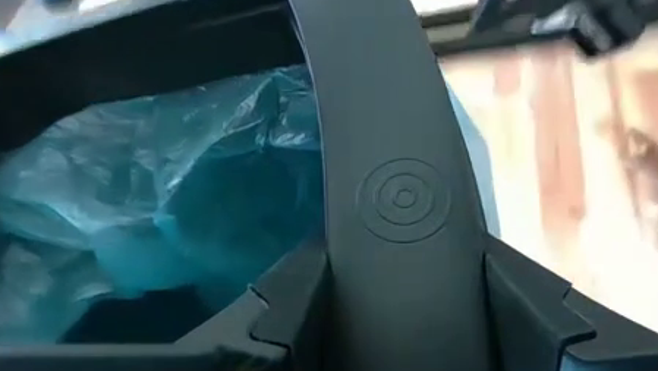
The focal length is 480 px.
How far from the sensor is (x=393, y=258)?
8.7 cm

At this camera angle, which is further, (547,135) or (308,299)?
(547,135)

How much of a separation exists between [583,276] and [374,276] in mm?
391

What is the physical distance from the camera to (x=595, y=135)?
0.461 meters

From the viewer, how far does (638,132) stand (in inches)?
17.43

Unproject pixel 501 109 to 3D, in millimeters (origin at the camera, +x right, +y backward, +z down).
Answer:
(195, -523, -86)

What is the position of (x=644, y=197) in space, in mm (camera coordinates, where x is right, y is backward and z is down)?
(286, -414, 11)

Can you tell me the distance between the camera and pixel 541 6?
32.9cm

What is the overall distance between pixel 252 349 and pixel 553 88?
533 mm

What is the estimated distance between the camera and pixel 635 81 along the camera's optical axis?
0.468 meters

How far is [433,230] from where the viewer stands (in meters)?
0.087

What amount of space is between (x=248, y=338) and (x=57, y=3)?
3751 mm

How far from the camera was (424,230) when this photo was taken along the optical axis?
0.088m

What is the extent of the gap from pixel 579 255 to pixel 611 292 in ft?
0.131

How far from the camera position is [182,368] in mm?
35

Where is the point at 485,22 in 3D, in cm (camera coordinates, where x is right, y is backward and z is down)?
(11.7, -34.4, -12.1)

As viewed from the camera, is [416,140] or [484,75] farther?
[484,75]

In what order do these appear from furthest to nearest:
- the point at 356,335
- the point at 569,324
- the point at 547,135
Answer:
the point at 547,135, the point at 356,335, the point at 569,324

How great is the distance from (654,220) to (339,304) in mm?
425

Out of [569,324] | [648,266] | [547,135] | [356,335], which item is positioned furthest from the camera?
[547,135]

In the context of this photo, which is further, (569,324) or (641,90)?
(641,90)

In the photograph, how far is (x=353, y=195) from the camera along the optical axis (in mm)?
93
